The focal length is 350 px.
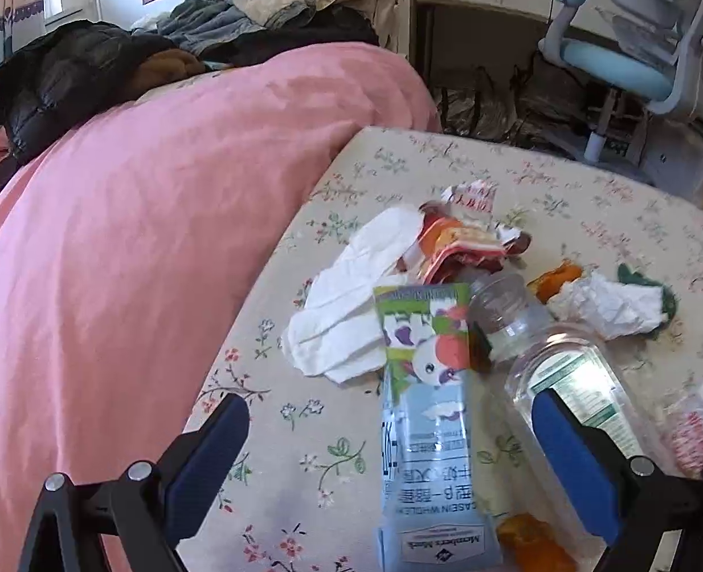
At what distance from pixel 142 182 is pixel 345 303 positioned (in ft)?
0.708

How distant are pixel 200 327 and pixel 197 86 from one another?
438mm

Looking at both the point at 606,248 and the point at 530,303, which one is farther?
the point at 606,248

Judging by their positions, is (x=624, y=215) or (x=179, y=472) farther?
(x=624, y=215)

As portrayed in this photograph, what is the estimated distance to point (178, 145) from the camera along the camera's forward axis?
0.295 metres

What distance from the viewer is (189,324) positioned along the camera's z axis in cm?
20.6

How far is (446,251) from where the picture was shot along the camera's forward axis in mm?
172

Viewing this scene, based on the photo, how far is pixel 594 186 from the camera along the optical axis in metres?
0.314

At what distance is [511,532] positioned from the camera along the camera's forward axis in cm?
11.8

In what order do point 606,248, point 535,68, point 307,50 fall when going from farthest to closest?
point 535,68, point 307,50, point 606,248

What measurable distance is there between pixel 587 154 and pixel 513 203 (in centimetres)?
80.0

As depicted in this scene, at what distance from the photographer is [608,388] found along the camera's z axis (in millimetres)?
109

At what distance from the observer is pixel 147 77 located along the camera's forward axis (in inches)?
22.21

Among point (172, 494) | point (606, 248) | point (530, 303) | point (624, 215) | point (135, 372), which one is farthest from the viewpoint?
point (624, 215)

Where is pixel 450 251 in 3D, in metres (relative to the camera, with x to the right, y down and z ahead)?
(0.050, -0.017, 0.171)

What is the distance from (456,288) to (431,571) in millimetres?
113

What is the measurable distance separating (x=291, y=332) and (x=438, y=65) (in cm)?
157.2

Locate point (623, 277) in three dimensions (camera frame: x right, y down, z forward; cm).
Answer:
(20.0, -0.8, 20.2)

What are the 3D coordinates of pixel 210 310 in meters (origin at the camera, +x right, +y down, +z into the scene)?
(-0.093, 0.015, 0.218)

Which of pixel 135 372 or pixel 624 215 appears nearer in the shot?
pixel 135 372

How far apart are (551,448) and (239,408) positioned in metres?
0.098

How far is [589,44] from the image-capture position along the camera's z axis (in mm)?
528

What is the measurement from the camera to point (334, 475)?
0.155 m
